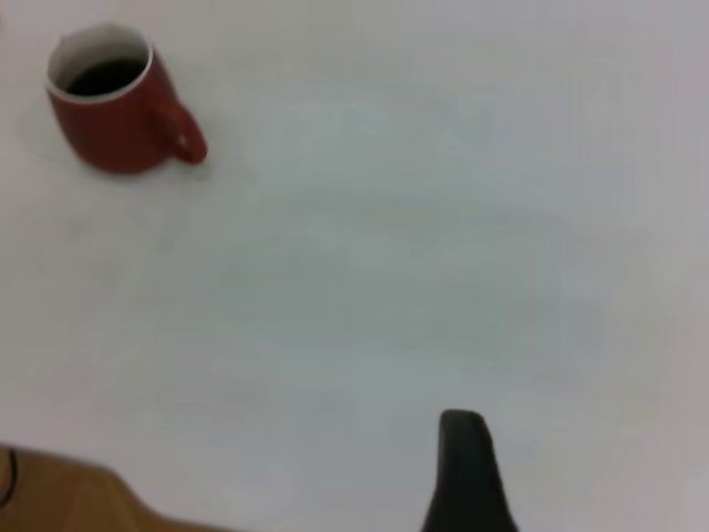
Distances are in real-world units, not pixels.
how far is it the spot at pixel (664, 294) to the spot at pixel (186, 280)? Around 37.4 cm.
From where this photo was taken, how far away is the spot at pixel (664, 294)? Around 53.3 cm.
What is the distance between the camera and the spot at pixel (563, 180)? Around 58.1 cm.
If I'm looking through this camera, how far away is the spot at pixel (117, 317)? Around 51.4 cm.
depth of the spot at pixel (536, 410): Around 48.8 cm.
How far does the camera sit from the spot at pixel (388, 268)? Around 53.8 cm.
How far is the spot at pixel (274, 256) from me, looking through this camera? Around 54.0 cm.
